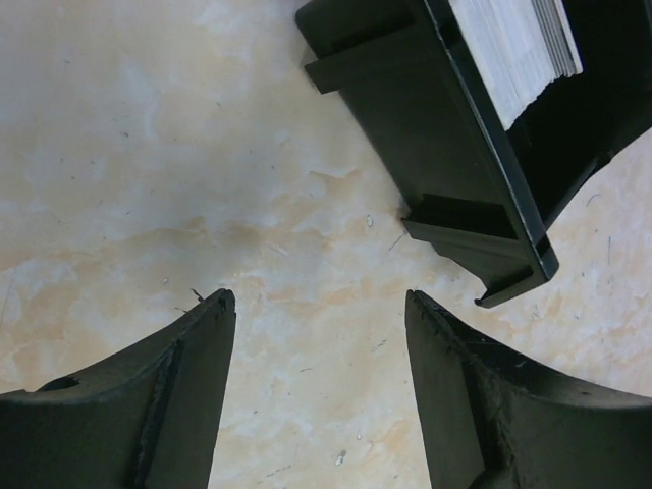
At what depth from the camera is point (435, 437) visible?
112 millimetres

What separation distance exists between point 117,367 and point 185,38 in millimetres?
132

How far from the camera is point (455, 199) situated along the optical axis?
19.4 centimetres

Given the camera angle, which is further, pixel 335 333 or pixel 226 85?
pixel 335 333

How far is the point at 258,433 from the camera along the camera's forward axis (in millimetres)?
208

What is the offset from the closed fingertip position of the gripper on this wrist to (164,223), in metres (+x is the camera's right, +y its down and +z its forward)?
(-0.061, -0.027, 0.022)

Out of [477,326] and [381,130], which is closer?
[381,130]

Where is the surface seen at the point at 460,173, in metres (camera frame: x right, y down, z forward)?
(0.054, -0.028, 0.177)

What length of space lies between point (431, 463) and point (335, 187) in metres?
0.13

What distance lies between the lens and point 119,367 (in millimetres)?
82

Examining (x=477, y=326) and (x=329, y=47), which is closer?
(x=329, y=47)

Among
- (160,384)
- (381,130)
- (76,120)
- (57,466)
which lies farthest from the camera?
(381,130)

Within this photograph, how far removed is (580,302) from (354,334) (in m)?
0.22

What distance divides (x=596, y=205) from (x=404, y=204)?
0.634ft

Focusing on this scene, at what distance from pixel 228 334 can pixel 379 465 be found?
0.17 m

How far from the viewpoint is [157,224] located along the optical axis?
0.17m

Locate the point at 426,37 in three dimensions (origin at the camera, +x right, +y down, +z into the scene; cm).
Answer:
(3.0, -6.1, 13.0)

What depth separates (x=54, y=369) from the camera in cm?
15.8

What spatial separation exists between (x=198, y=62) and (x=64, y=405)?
0.15 metres

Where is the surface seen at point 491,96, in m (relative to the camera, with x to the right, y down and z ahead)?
(0.059, -0.053, 0.156)

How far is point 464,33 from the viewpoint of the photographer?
0.476 ft

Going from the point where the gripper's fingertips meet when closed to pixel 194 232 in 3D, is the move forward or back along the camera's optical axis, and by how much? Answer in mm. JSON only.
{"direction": "forward", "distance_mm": 29}

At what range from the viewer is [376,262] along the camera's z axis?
23.1cm

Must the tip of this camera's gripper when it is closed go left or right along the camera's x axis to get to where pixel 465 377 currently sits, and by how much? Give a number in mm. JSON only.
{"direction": "right", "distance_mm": 31}

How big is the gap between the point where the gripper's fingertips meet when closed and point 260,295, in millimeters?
56

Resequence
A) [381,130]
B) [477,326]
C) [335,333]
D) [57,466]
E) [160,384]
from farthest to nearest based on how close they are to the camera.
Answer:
1. [477,326]
2. [335,333]
3. [381,130]
4. [160,384]
5. [57,466]

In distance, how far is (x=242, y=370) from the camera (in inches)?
7.83
